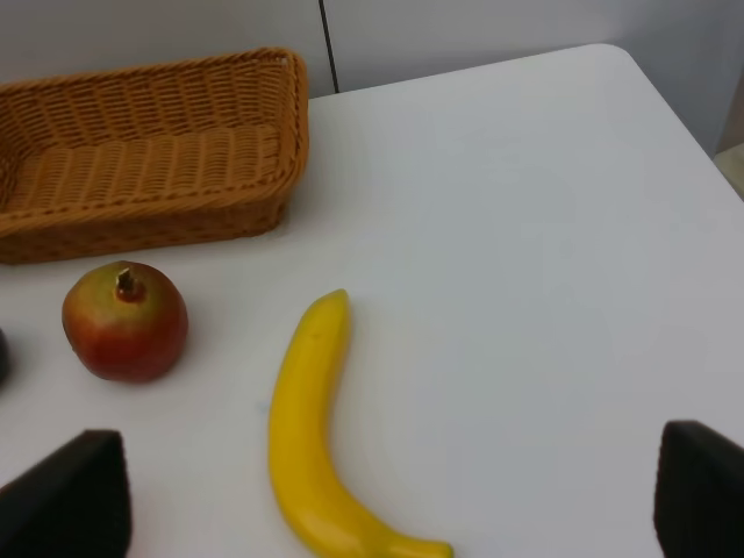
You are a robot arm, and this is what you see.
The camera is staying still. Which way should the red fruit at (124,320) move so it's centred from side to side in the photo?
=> right
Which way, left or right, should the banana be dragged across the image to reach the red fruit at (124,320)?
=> left
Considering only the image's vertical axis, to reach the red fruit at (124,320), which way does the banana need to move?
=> up
